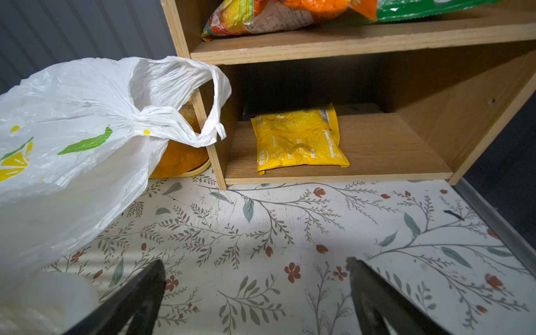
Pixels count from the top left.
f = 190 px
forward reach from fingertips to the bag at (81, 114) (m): 0.174
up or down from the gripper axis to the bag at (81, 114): up
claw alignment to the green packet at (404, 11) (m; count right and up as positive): [0.139, 0.127]
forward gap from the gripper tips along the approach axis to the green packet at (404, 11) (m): 0.152
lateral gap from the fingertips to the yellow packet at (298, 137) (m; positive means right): 0.064
